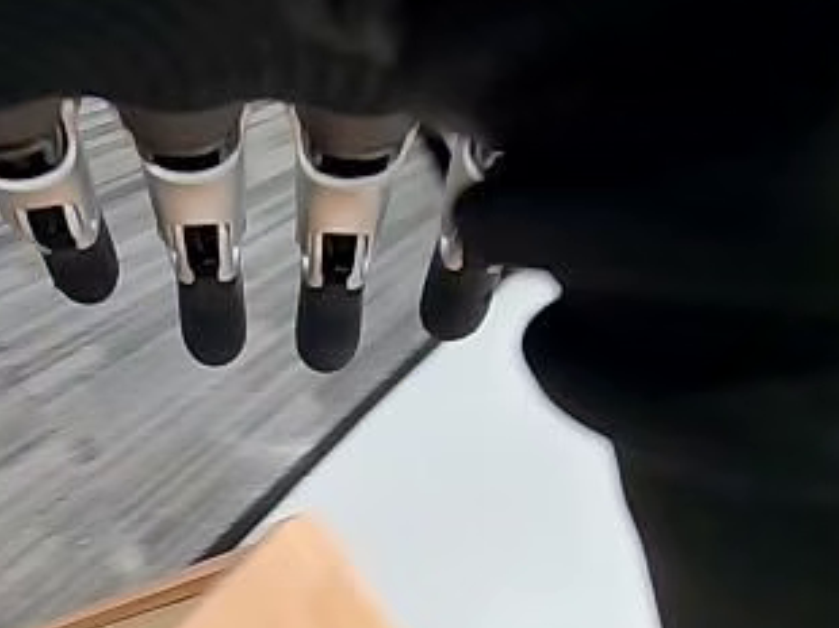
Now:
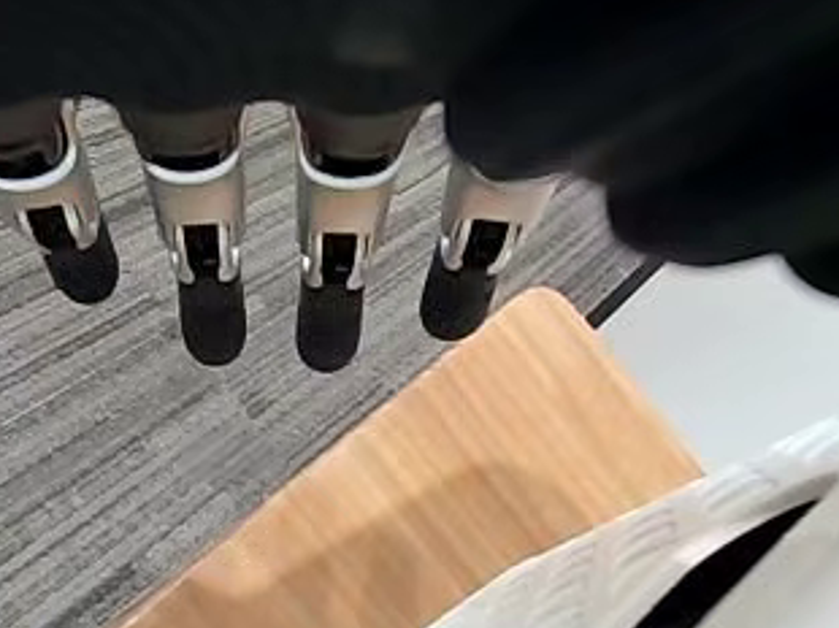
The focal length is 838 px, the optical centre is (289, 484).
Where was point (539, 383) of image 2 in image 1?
[313, 569]
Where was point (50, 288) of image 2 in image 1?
out of view
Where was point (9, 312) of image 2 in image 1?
out of view
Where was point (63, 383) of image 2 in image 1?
out of view
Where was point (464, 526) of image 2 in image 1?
out of view
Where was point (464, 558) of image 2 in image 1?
out of view
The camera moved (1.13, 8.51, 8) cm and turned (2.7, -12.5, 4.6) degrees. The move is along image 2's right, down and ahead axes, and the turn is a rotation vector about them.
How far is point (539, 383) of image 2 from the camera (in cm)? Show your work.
In image 1: (313, 569)
Lens distortion: small
With the camera's turn undone = (313, 569) rotated by (-2.7, 12.5, -4.6) degrees = (509, 603)
Shift in y = 603 - 383 = 220 px
Pixels from centre = 603 - 484 = 119 px
Depth = (focal length · move down - pixels from centre · move ahead) / shift = (838 · 8.51 - 119 · 8) / 220 = (7131.38 - 952) / 220 = 6179.38 / 220 = 28.1 cm
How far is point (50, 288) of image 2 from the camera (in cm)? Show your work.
In image 1: out of view, so can't triangulate
Depth by eye ≈ 65.8 cm
